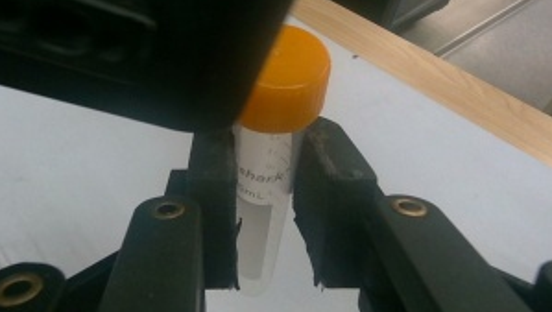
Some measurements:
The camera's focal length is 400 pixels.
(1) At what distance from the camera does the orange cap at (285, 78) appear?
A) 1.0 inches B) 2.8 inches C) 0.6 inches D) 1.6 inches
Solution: B) 2.8 inches
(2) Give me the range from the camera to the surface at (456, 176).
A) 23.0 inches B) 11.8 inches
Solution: B) 11.8 inches
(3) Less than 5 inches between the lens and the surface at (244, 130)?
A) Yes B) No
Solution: A) Yes
